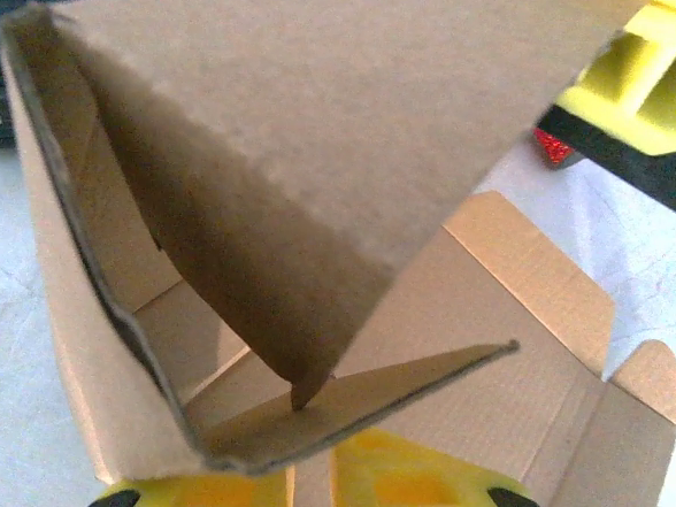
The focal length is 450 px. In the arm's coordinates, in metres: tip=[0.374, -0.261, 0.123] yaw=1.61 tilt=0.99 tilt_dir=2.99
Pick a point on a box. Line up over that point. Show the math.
Box: pixel (294, 147)
Where the gripper would land: (243, 482)
Offset right in the image: about -0.022 m (measured parallel to the ground, though from here the point appears right of the landing spot)
Offset up in the image: about 0.012 m
Image right, in the arm's axes = (cos(yaw), sin(yaw)) = (cos(1.61), sin(1.61)) = (-0.039, 0.999)
Image up, in the arm's axes = (-sin(yaw), cos(yaw)) = (-0.999, -0.039)
Move = offset right * image right + offset up * image up = -0.022 * (-0.039, 0.999) + 0.012 * (-0.999, -0.039) = (-0.011, -0.022) m
New position = tip + move = (0.374, -0.261) + (-0.011, -0.022) = (0.363, -0.283) m
Distance to move = sqrt((-0.011)^2 + (-0.022)^2) = 0.025 m
Lined up before the move (within 0.02 m)? 0.025 >= 0.02, so no
